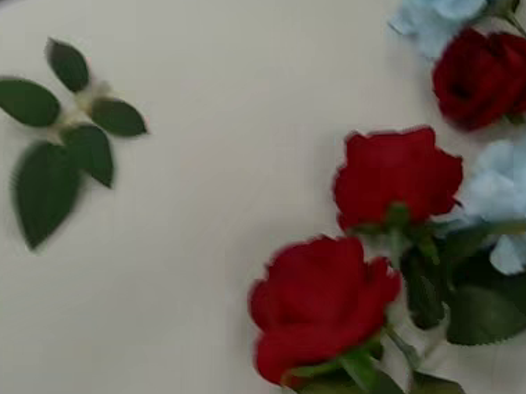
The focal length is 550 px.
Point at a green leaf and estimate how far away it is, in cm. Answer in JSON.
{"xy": [32, 104], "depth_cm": 38.0}
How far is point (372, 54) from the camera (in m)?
0.49
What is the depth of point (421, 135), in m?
0.35
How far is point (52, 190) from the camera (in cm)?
36.0
